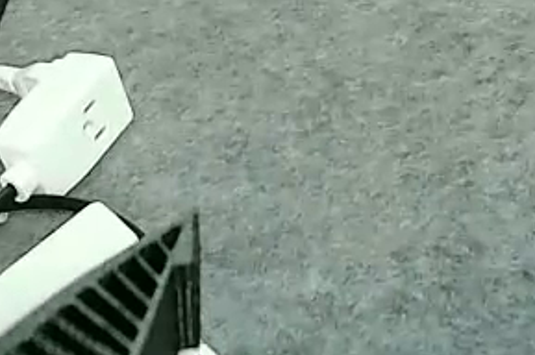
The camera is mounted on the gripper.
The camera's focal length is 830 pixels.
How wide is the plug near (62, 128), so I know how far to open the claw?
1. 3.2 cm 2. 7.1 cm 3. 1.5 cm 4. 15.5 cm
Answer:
1. 3.2 cm
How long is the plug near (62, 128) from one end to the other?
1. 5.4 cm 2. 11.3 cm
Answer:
1. 5.4 cm
